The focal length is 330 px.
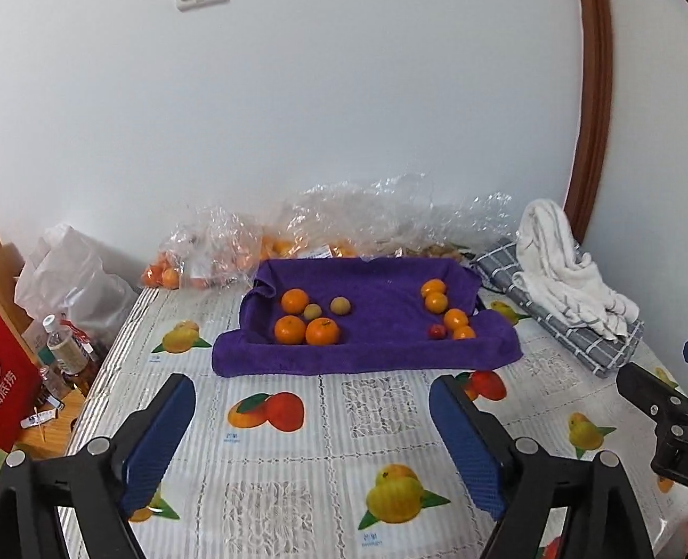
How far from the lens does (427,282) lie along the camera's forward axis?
50.0 centimetres

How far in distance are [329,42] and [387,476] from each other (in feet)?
2.066

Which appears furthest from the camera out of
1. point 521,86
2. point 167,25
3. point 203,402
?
point 521,86

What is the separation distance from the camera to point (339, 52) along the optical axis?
468mm

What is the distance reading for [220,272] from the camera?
0.504 meters

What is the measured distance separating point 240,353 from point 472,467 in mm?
326

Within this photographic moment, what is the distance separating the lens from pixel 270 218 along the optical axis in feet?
1.936

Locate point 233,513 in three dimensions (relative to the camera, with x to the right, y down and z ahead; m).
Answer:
(-0.095, 0.211, 0.226)

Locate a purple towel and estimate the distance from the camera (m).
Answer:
[371,346], 0.371 m

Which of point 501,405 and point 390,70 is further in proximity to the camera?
point 390,70

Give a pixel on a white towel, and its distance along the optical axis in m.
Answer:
[568, 266], 0.433 m

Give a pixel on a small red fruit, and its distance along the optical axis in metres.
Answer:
(437, 331), 0.420 metres

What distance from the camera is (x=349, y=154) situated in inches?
22.27

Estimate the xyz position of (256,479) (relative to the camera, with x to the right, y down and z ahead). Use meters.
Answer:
(-0.079, 0.191, 0.261)

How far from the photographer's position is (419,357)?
379 millimetres

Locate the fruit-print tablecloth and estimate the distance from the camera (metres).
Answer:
(317, 478), 0.267 metres

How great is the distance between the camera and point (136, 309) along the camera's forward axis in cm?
46.8

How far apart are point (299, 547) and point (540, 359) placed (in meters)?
0.383

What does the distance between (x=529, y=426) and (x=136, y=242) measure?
76.1cm

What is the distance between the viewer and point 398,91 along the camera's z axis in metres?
0.515

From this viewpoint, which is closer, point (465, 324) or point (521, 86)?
point (465, 324)
